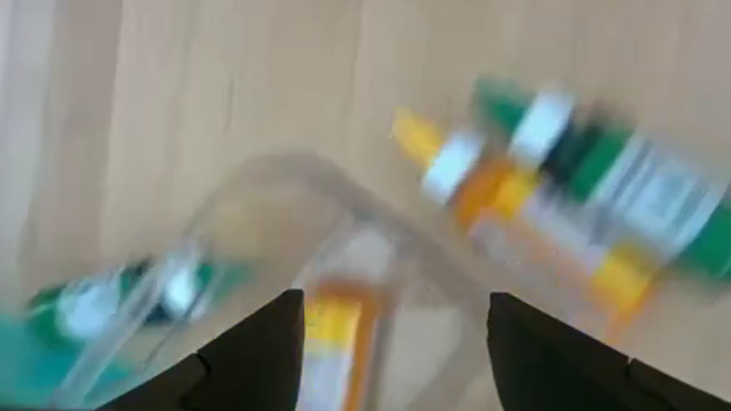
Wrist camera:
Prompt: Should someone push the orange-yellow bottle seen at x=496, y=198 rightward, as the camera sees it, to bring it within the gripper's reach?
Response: No.

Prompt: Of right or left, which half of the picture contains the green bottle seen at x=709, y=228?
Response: Right.

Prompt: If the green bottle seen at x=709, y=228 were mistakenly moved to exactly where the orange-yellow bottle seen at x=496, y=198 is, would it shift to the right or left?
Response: Left.

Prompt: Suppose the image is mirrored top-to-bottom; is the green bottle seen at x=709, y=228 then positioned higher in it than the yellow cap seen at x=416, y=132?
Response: Yes.

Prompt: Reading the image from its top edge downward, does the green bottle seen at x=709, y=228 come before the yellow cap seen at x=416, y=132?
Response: No.

